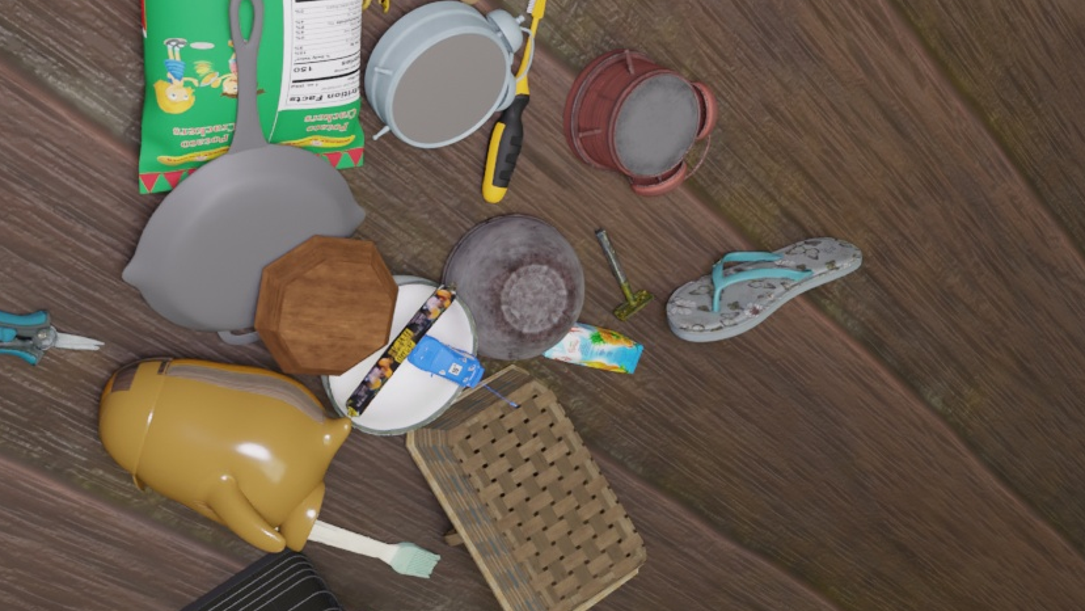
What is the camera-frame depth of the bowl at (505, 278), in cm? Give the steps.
Edge pixels: (513, 214), (513, 361)
Real size across the view ~ 14.0 cm
Size in the image = 361 - 214 = 147 px
Focal length ~ 1200 px
Distance = focal length * real size / size in the image = 1200 * 14.0 / 147 = 114.3 cm
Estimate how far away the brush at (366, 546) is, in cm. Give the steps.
Edge pixels: (313, 524), (433, 569)
Real size across the view ~ 13.2 cm
Size in the image = sqrt((433 - 313)**2 + (569 - 524)**2) = 128 px
Distance = focal length * real size / size in the image = 1200 * 13.2 / 128 = 123.8 cm
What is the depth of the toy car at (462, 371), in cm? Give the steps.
Edge pixels: (408, 353), (517, 406)
Real size across the view ~ 10.9 cm
Size in the image = sqrt((517 - 408)**2 + (406 - 353)**2) = 121 px
Distance = focal length * real size / size in the image = 1200 * 10.9 / 121 = 108.1 cm
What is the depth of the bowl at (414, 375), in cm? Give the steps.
Edge pixels: (455, 297), (356, 429)
Real size across the view ~ 15.4 cm
Size in the image = sqrt((455 - 356)**2 + (429 - 297)**2) = 165 px
Distance = focal length * real size / size in the image = 1200 * 15.4 / 165 = 112.0 cm
